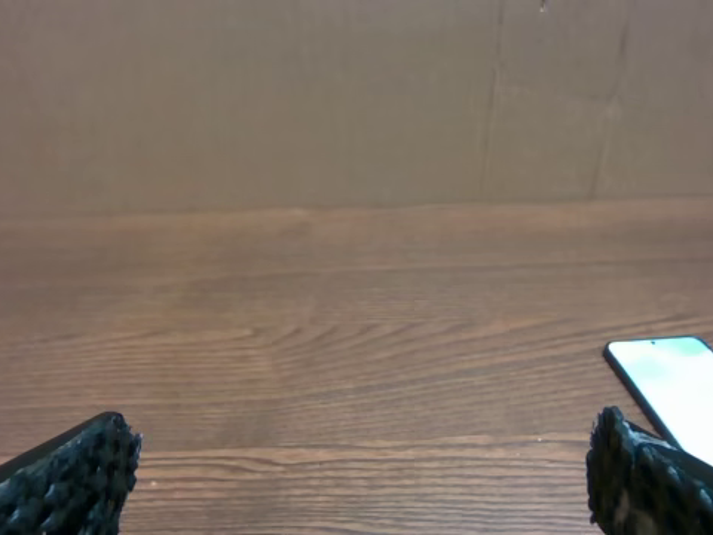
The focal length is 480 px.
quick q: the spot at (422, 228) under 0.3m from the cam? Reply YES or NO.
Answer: NO
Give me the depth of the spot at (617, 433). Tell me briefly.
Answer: Along the camera's viewing axis, the spot at (617, 433) is 0.088m out.
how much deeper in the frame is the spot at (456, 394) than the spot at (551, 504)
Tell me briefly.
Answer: Relative to the camera, the spot at (456, 394) is deeper than the spot at (551, 504) by 0.073m.
